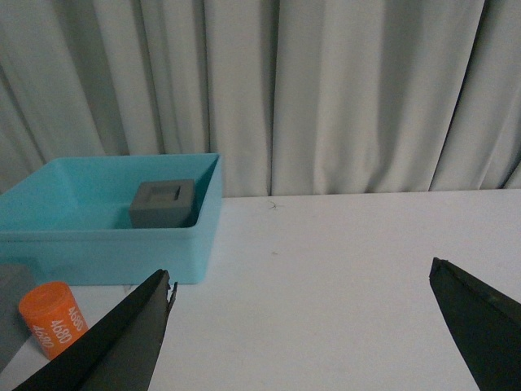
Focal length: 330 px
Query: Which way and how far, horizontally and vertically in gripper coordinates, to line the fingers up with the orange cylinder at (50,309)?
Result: 22.5cm to the left; 19.3cm down
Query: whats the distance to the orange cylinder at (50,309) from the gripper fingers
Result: 33.3cm
